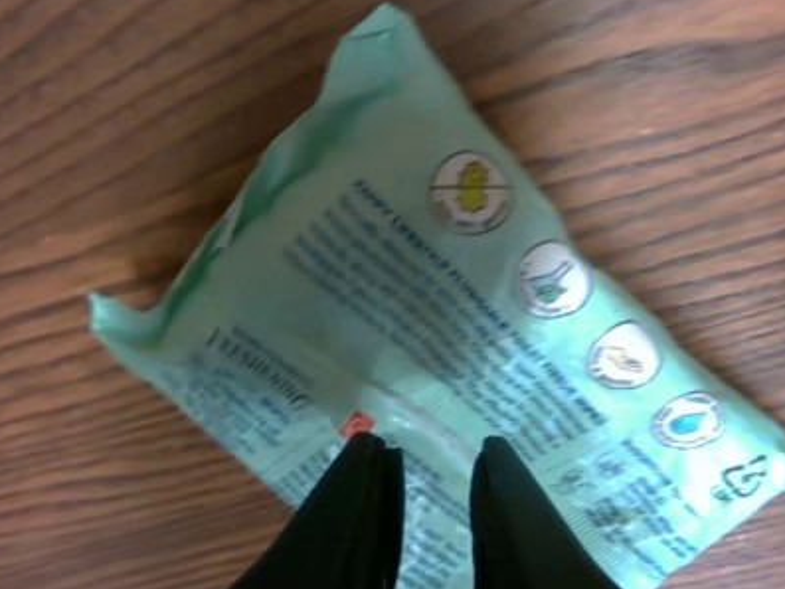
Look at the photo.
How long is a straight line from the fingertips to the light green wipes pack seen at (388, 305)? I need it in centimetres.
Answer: 2.5 cm
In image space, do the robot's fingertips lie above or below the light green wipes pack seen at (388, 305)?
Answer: below
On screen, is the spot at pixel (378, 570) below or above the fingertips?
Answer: below
